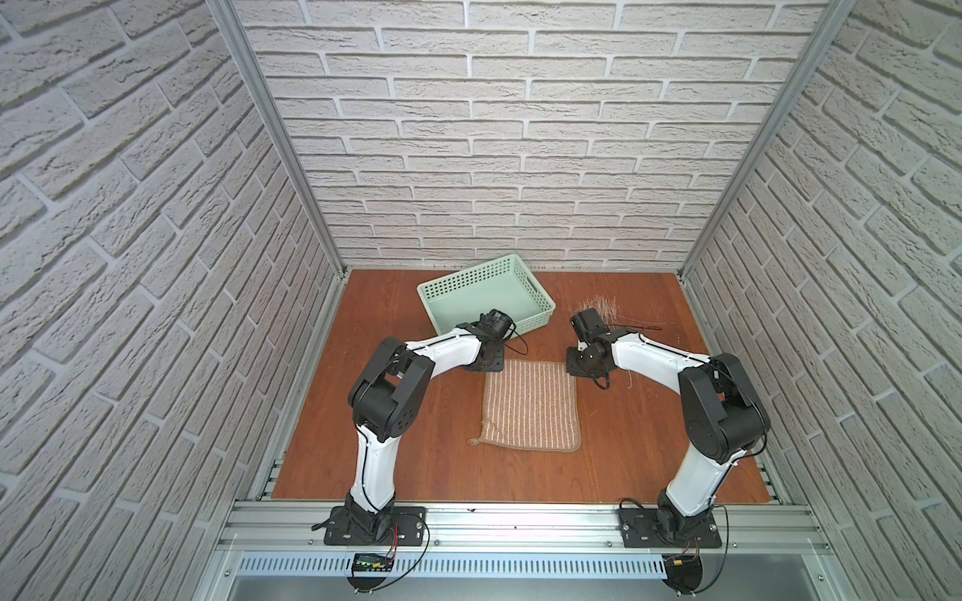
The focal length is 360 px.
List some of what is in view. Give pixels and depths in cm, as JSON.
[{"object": "aluminium front rail", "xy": [534, 551], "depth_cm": 74.2}]
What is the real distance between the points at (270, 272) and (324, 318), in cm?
29.4
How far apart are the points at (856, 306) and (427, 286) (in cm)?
97.4
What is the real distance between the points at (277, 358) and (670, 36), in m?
1.17
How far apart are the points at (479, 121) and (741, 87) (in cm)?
60.8
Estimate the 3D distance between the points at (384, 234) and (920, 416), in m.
1.25
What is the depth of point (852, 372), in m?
0.68
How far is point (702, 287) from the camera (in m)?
1.18
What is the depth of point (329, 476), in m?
0.82
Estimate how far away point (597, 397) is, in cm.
94.5
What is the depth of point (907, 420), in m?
0.59
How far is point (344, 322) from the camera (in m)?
1.11
